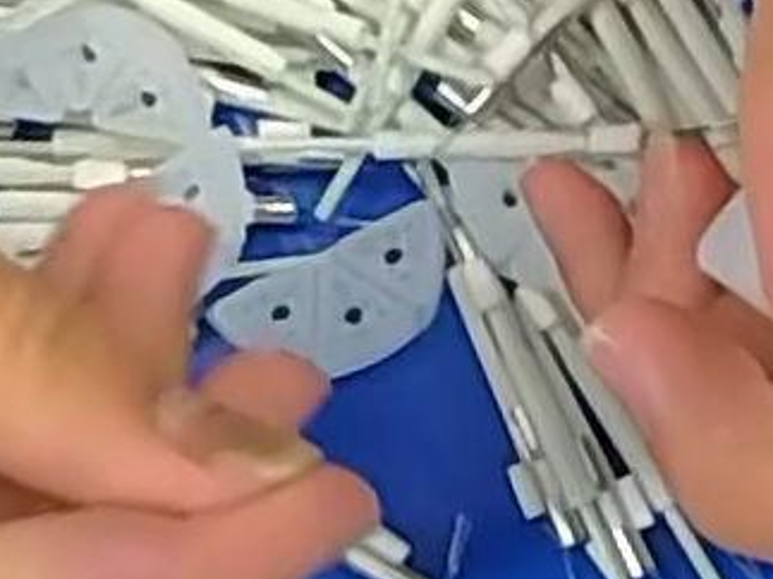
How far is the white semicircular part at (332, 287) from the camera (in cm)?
25.3
